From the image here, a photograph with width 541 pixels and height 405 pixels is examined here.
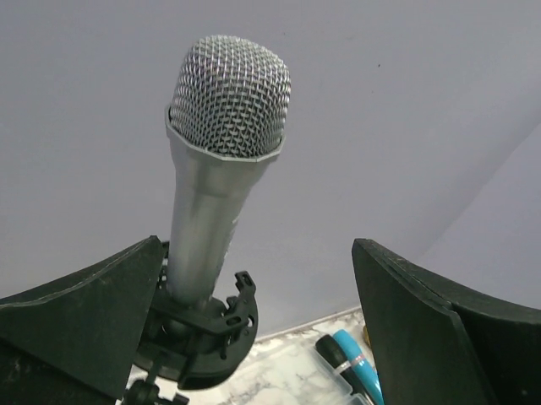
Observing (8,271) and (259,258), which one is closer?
(8,271)

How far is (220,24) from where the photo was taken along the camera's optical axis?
0.23 meters

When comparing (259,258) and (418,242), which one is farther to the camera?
(418,242)

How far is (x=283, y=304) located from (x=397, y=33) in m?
0.46

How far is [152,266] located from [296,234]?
34.9 centimetres

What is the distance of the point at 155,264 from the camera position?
0.14 metres

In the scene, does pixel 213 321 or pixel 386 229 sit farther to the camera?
pixel 386 229

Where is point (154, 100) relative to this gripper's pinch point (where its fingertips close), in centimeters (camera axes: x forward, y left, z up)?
(9.3, 8.1, 9.6)

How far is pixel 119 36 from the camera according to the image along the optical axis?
0.671 feet

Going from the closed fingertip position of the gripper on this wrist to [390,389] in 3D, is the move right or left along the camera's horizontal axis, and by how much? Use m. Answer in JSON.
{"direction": "right", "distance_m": 0.044}

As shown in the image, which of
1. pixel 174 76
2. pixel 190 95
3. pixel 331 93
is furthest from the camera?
pixel 331 93

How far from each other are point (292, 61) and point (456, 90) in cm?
30.9

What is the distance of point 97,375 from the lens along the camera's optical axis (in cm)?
9.4

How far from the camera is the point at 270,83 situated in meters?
0.12

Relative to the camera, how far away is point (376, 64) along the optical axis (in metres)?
0.35

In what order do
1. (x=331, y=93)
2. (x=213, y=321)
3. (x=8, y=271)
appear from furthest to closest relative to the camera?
(x=331, y=93) → (x=8, y=271) → (x=213, y=321)

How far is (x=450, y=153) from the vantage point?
0.59 m

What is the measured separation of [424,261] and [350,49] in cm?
76.4

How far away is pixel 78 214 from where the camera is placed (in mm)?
267

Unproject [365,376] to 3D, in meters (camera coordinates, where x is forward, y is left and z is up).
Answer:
(0.627, -0.177, -0.325)

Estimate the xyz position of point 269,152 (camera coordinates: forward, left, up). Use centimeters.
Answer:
(13.2, 0.1, 2.2)

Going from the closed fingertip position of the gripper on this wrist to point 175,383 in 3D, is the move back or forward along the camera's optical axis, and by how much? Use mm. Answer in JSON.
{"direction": "forward", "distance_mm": 53}

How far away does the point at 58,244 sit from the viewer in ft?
0.90

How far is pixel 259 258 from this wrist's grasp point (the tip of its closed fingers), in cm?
31.8

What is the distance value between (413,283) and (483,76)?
0.52 m

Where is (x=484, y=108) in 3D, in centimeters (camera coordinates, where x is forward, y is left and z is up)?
(55.5, -35.9, 16.7)

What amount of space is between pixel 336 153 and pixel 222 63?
1.013 ft
